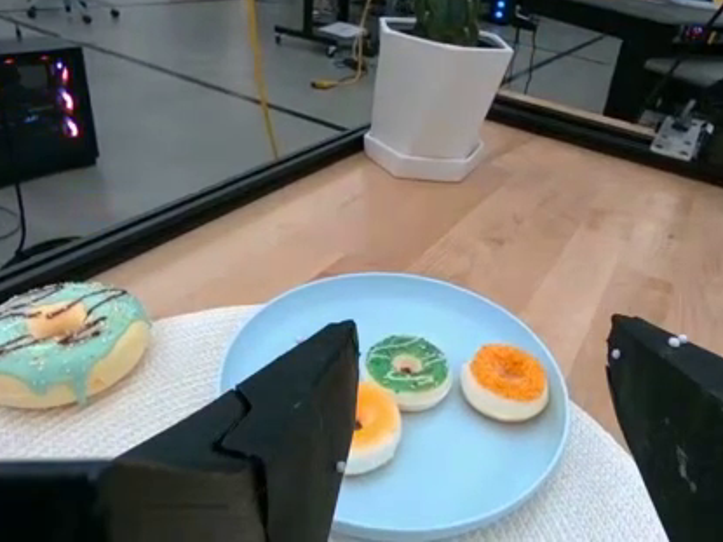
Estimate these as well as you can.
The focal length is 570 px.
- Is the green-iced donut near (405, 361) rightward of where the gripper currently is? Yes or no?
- no
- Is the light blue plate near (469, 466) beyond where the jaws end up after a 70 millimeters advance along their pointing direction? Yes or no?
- yes
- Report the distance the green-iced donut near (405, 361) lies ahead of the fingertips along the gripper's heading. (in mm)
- 181 millimeters
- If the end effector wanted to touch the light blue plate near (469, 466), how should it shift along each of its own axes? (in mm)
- right 11 millimeters, down 152 millimeters, forward 131 millimeters
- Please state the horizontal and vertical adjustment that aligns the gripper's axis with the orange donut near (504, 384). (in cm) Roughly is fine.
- right 3 centimeters, down 13 centimeters
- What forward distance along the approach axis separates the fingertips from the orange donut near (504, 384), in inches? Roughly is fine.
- 7 inches
